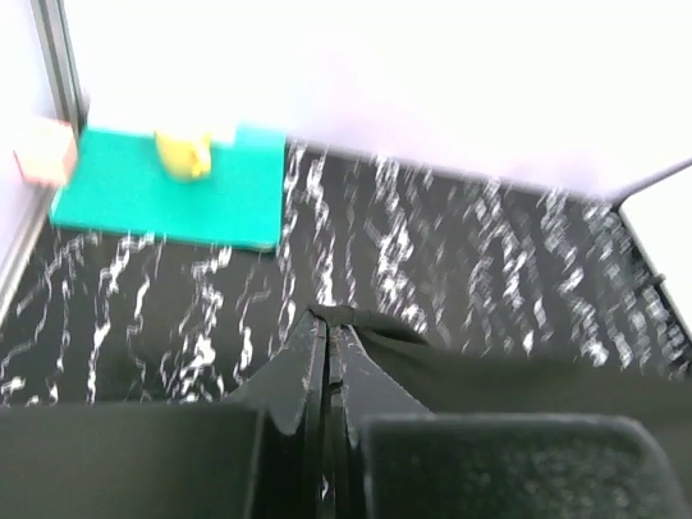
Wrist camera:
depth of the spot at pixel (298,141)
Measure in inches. 34.6 in.
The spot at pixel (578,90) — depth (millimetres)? 808 mm.
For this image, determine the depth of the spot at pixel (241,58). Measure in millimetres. 738 mm.
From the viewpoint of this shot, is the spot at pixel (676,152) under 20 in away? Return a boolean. False
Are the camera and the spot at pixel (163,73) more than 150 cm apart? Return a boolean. False
